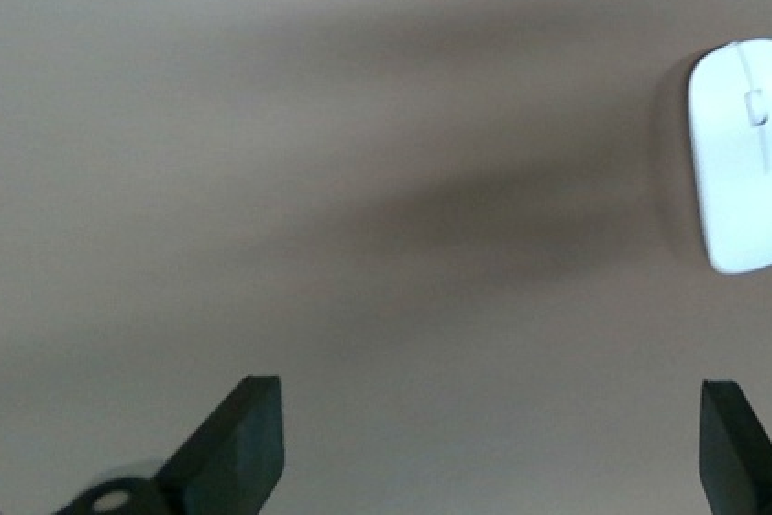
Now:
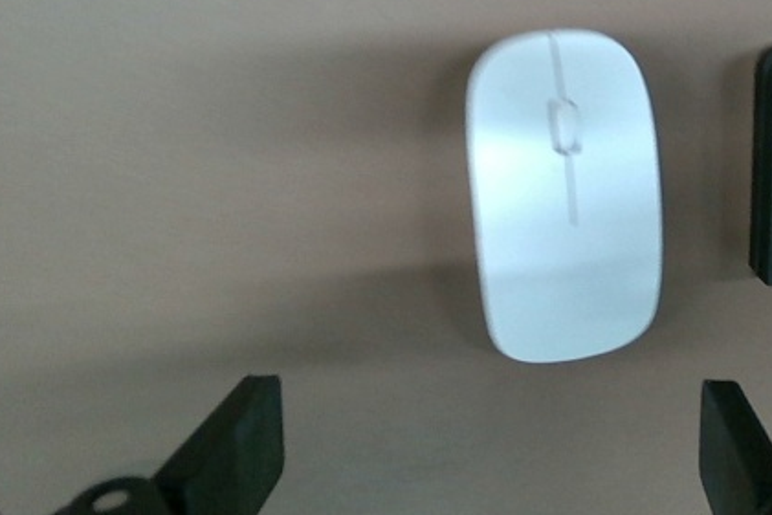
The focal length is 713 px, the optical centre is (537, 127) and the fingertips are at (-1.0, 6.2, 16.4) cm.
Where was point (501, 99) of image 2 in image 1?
[712, 94]
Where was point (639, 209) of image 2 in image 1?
out of view
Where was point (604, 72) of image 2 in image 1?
out of view
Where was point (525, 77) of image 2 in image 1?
[726, 77]
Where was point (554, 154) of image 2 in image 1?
[751, 127]
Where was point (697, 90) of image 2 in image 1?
out of view
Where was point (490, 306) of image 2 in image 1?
[710, 234]
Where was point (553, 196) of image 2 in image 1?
[752, 155]
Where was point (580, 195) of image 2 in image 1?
[770, 152]
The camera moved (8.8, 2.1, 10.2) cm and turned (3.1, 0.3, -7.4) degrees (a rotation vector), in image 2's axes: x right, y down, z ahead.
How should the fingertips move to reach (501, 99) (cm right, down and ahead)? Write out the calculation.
Same point in image 1: (712, 94)
Lens distortion: small
Corrected for the turn = (712, 94) rotated by (-3.1, -0.3, 7.4) degrees = (708, 155)
Parallax in x = 708 - 501 = 207 px
Pixels from centre = 708 - 537 = 171 px
Depth = (focal length × move right - pixels from centre × move ahead) / parallax = (713 × 8.8 - 171 × 10.2) / 207 = (6274.4 - 1744.2) / 207 = 4530.2 / 207 = 21.9 cm
Right of the camera = (x - centre x) × depth / focal length = (501 - 537) × 21.9 / 713 = -1.1 cm
Down from the camera = (y - centre y) × depth / focal length = (99 - 127) × 21.9 / 713 = -0.9 cm
From the fingertips = (right, down, depth) - fingertips = (-1.1, -0.9, 21.9) - (-1.0, 6.2, 16.4) = (-0.1, -7.1, 5.5) cm
Between the fingers? no
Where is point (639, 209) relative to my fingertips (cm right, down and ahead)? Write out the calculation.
Same point in image 1: out of view, so can't triangulate
Depth ≈ 23.0 cm
Right of the camera = (x - centre x) × depth / focal length = (639 - 537) × 23.0 / 713 = 3.3 cm
Down from the camera = (y - centre y) × depth / focal length = (209 - 127) × 23.0 / 713 = 2.6 cm
From the fingertips = (right, down, depth) - fingertips = (3.3, 2.6, 23.0) - (-1.0, 6.2, 16.4) = (4.3, -3.6, 6.6) cm
Between the fingers? no
